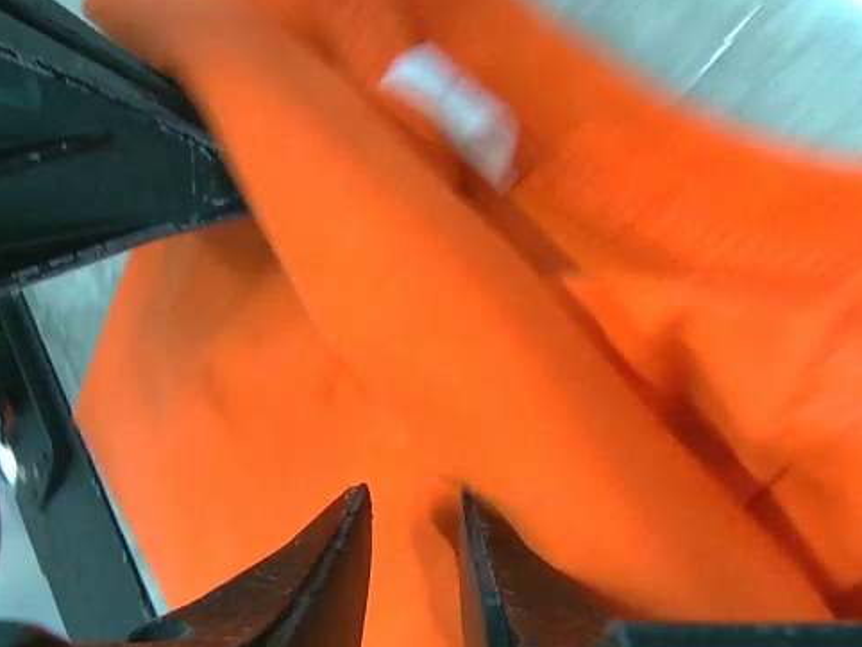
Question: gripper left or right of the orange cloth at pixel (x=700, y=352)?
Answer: left

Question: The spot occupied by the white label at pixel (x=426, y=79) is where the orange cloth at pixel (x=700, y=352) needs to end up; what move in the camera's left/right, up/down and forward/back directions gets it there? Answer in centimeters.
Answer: left 4, up 6, forward 3

